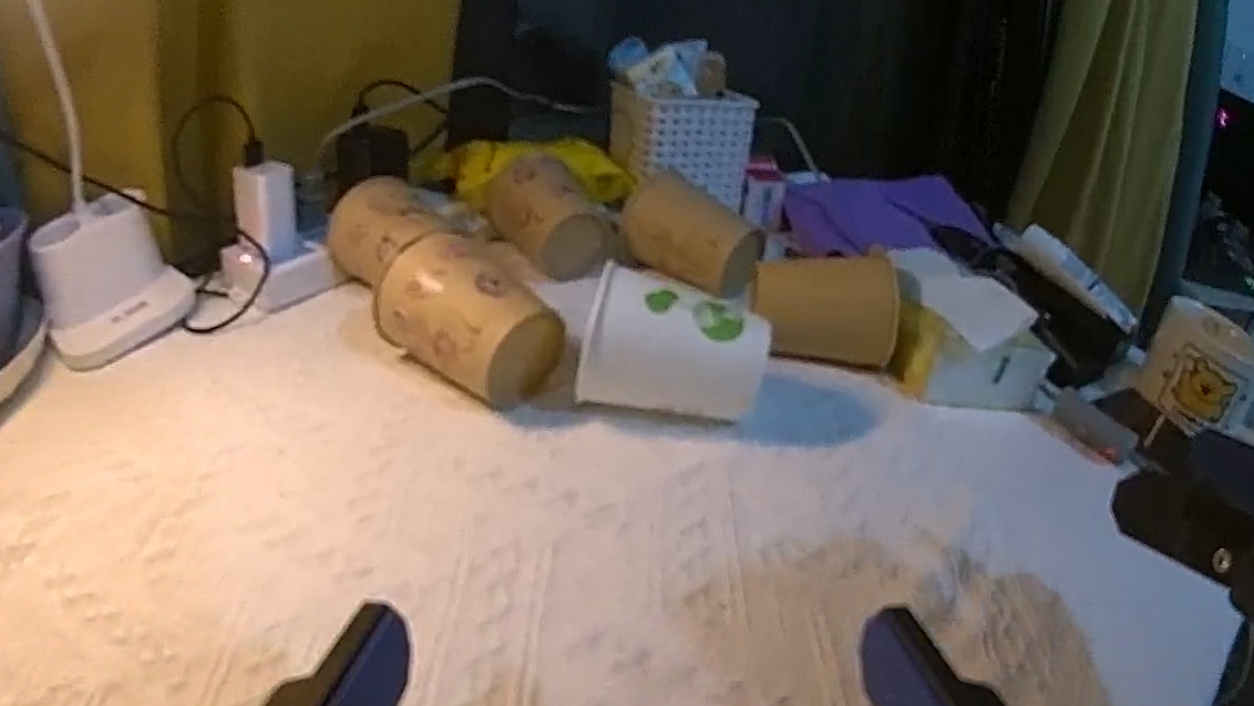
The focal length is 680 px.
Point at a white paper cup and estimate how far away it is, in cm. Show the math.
Location: (663, 344)
Edges: (586, 330), (762, 375)
Size in pixels = sqrt((762 - 586)^2 + (375 - 330)^2) = 182 px
True size: about 8.4 cm
Depth = focal length * true size / size in pixels = 680 * 8.4 / 182 = 31.4 cm
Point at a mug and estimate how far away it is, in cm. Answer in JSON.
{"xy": [1203, 375], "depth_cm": 34.8}
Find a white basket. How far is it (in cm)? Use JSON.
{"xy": [699, 139], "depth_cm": 51.1}
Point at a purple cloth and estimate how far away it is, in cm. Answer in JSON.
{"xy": [834, 220], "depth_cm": 53.7}
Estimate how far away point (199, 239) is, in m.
0.404
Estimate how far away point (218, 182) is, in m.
0.393
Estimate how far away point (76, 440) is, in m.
0.268
